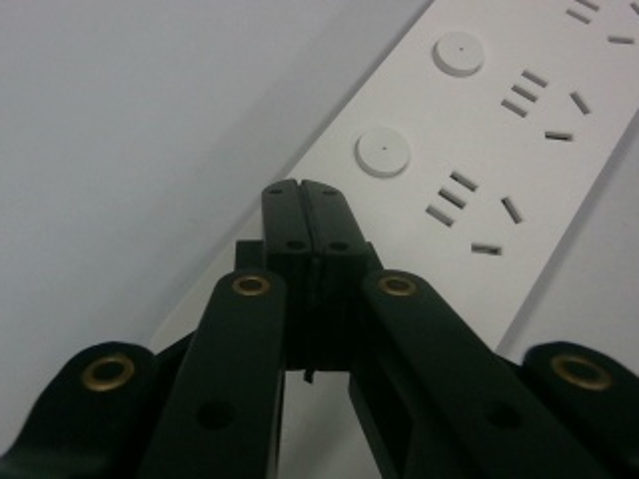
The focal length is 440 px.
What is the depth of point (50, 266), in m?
0.139
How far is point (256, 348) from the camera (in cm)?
6.2
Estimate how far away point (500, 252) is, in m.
0.110
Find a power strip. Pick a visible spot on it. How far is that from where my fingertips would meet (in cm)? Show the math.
Where the fingertips would meet: at (308, 247), depth ≈ 11.2 cm
Power strip: at (462, 150), depth ≈ 11.9 cm
Forward = object depth - fingertip depth = 11.9 - 11.2 = 0.7 cm
Right of the fingertips ≈ 4.3 cm
Down from the fingertips ≈ -2.6 cm
Total distance = sqrt(forward^2 + right^2 + down^2) = sqrt(0.7^2 + 4.3^2 + (-2.6)^2) = 5.1 cm
